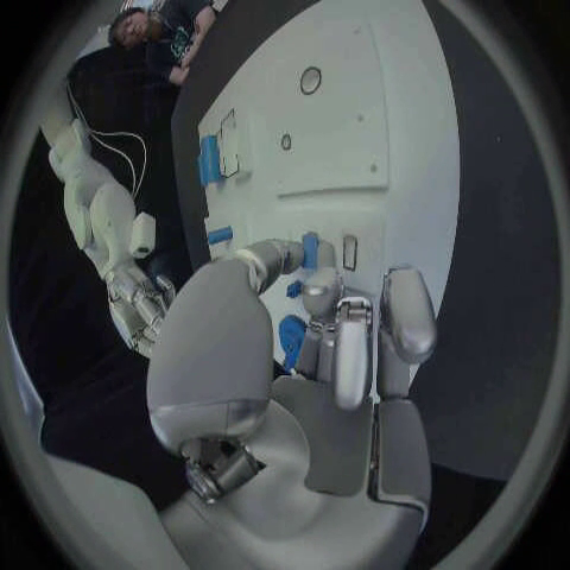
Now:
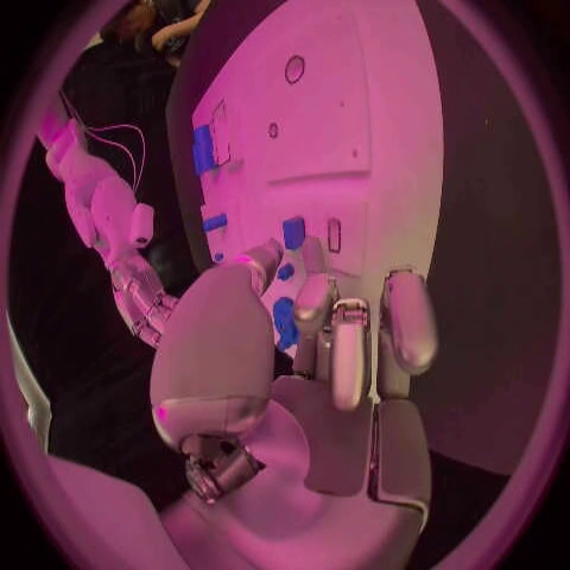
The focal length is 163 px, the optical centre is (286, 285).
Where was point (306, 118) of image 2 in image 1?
[322, 130]
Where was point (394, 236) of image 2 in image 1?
[412, 253]
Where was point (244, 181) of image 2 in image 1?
[252, 193]
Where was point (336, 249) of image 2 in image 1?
[351, 267]
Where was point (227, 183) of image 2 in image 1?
[233, 196]
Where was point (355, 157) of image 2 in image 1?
[374, 172]
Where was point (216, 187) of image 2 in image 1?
[222, 199]
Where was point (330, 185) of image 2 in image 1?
[346, 200]
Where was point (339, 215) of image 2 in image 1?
[355, 231]
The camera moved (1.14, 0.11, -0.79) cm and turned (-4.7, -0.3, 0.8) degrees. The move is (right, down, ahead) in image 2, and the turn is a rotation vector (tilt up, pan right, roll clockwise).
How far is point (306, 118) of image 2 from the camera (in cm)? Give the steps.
Match in image 1: (322, 130)
Lens distortion: too large to triangulate
Depth by eye ≈ 10.3 cm
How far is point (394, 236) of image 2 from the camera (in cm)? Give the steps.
Match in image 1: (412, 253)
Lens distortion: too large to triangulate
Depth by eye ≈ 9.8 cm
